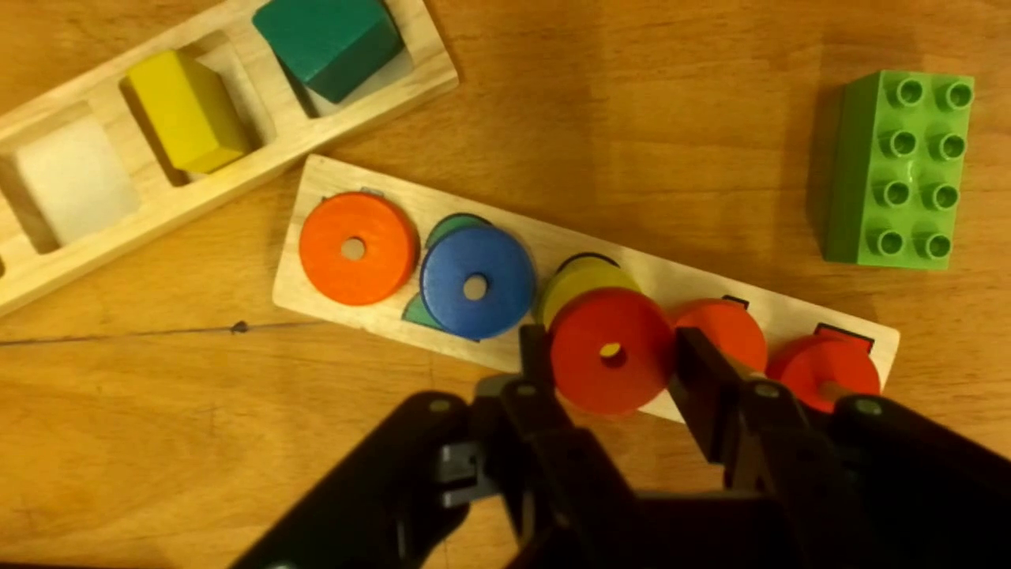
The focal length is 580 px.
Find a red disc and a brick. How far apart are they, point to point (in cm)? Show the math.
Red disc: at (610, 326), depth ≈ 15.8 cm
Brick: at (904, 169), depth ≈ 19.1 cm
Gap across the image ≈ 11.4 cm
Depth gap = 19.1 - 15.8 = 3.3 cm
Straight-line distance = √(gap across the image² + depth gap²) = √(11.4² + 3.3²) = 11.9 cm
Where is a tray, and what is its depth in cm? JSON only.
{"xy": [159, 215], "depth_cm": 19.4}
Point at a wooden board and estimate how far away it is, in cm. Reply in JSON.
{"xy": [663, 280], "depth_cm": 20.8}
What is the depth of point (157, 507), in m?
0.216
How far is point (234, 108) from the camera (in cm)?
19.7
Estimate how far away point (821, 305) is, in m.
0.214
